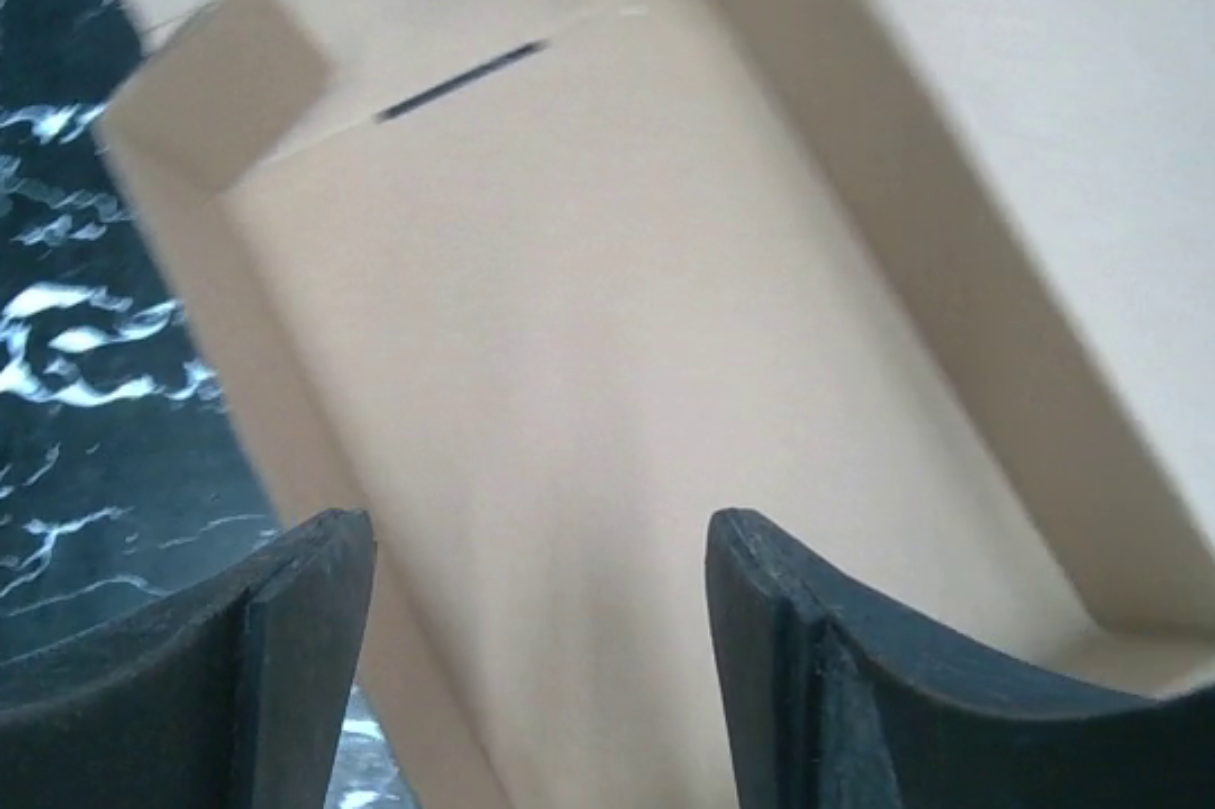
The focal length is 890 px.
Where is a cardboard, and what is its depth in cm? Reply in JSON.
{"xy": [558, 313], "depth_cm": 27.9}
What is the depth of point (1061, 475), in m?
0.246
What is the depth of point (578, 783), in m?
0.252
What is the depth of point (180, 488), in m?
0.273
